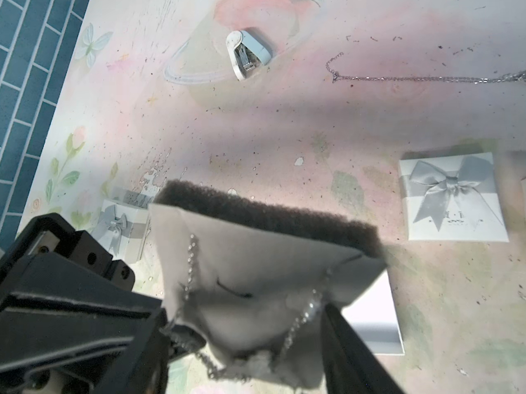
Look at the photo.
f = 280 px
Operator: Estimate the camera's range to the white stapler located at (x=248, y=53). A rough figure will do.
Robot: 0.40 m.
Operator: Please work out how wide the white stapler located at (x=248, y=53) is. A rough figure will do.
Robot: 0.05 m.
